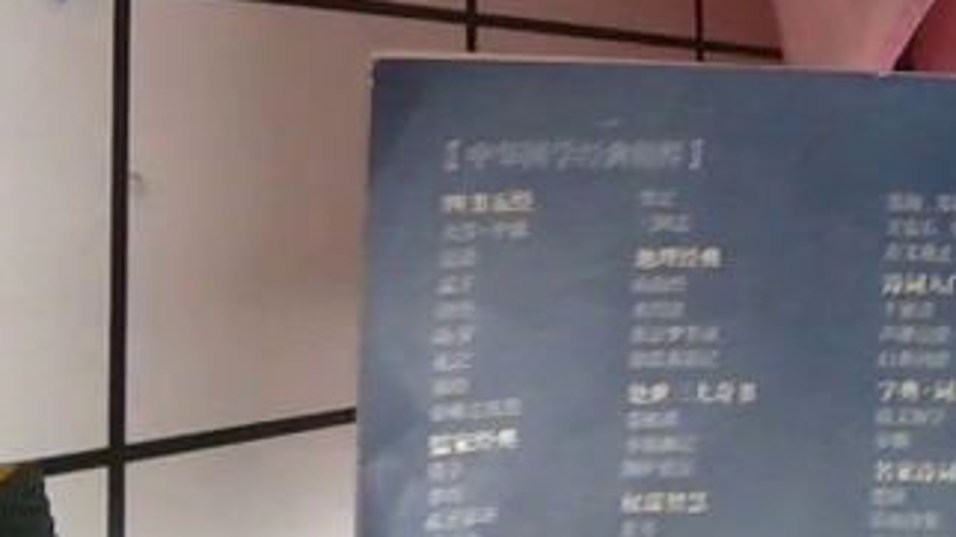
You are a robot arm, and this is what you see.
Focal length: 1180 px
Prompt: If the centre marker had to be moved to sit on the book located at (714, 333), should the marker go right or left?
a: right
b: left
Response: a

Prompt: Cropping away the half of the image with the book, which half would be kept, right or left?
a: right
b: left
Response: b

